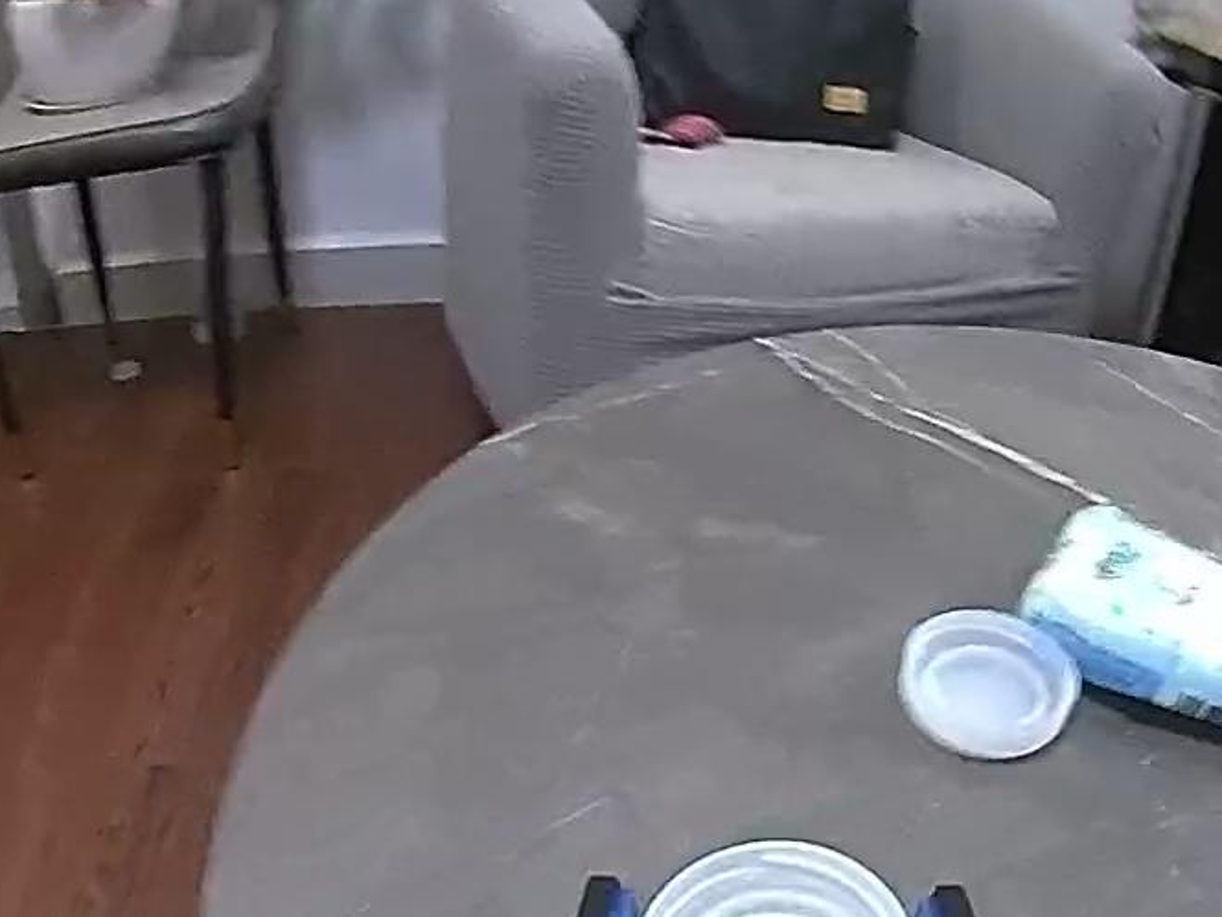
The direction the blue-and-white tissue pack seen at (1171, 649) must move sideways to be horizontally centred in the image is left.
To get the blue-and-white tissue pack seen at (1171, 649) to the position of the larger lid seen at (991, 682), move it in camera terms 0.043 m left, 0.008 m down and 0.006 m forward.
